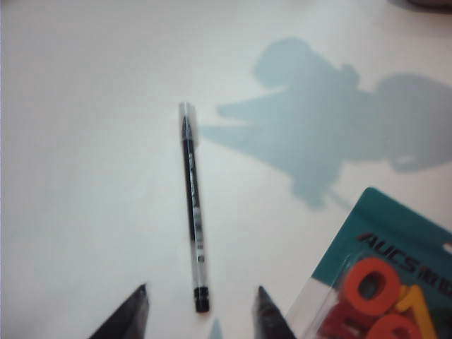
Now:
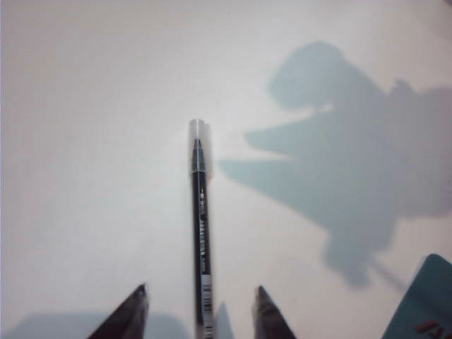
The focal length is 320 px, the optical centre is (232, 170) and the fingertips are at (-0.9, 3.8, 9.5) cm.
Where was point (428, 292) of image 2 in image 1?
[367, 212]
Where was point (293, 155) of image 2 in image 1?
[261, 121]
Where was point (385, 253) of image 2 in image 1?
[336, 185]
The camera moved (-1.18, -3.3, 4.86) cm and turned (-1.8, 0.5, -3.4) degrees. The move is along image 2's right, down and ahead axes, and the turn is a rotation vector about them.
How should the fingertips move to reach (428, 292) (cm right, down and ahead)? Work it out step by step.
Same point in image 1: (367, 212)
Lens distortion: small
Without the rotation = (367, 212) rotated by (1.8, -0.5, 3.4) degrees = (361, 209)
Disparity in y = 209 - 292 = -83 px
Pixels from centre = 209 - 170 = 39 px
Depth = (focal length * move down - pixels from centre * move ahead) / disparity = (320 * (-3.3) - 39 * 4.86) / (-83) = (-1056 - 189.54) / (-83) = -1245.54 / (-83) = 15.0 cm
Right of the camera = (x - centre x) * depth / focal length = (428 - 232) * 15.0 / 320 = 9.2 cm
Down from the camera = (y - centre y) * depth / focal length = (292 - 170) * 15.0 / 320 = 5.7 cm
From the fingertips = (right, down, depth) - fingertips = (9.2, 5.7, 15.0) - (-0.9, 3.8, 9.5) = (10.1, 1.9, 5.5) cm
Would closing now pinch that exact spot? no
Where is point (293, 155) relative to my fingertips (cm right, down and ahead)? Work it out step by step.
Same point in image 1: (261, 121)
Lens distortion: small
Without the rotation = (261, 121) rotated by (1.8, -0.5, 3.4) degrees = (261, 112)
Disparity in y = 112 - 155 = -43 px
Pixels from centre = 112 - 170 = -58 px
Depth = (focal length * move down - pixels from centre * move ahead) / disparity = (320 * (-3.3) - (-58) * 4.86) / (-43) = (-1056 - (-281.88)) / (-43) = -774.12 / (-43) = 18.0 cm
Right of the camera = (x - centre x) * depth / focal length = (293 - 232) * 18.0 / 320 = 3.4 cm
Down from the camera = (y - centre y) * depth / focal length = (155 - 170) * 18.0 / 320 = -0.8 cm
From the fingertips = (right, down, depth) - fingertips = (3.4, -0.8, 18.0) - (-0.9, 3.8, 9.5) = (4.3, -4.6, 8.5) cm
Would closing now pinch that exact spot? no
